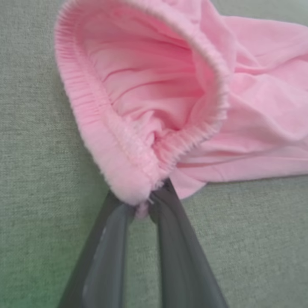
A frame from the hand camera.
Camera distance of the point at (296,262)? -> 5.4 inches
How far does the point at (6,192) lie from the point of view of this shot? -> 3.5 inches
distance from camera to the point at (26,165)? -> 3.8 inches
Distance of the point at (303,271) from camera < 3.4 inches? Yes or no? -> no
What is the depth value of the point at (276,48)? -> 6.8 inches
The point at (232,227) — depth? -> 5.0 inches
